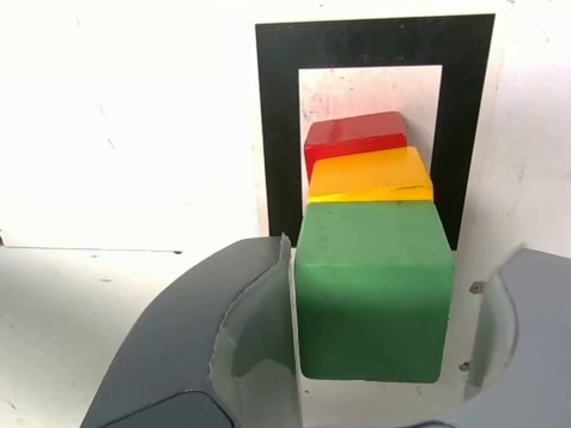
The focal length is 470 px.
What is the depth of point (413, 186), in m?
0.146
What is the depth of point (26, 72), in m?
0.220
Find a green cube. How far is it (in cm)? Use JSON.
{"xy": [375, 260], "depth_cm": 11.2}
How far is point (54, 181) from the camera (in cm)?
24.9
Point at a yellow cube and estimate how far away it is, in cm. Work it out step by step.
Location: (390, 175)
Edges: (312, 176), (426, 173)
Apparent size = sqrt((426 - 312)^2 + (176 - 173)^2) = 114 px
Actual size: about 3.9 cm
Depth = focal length * actual size / apparent size = 470 * 3.9 / 114 = 16.1 cm
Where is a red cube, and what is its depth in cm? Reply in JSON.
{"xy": [380, 131], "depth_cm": 18.4}
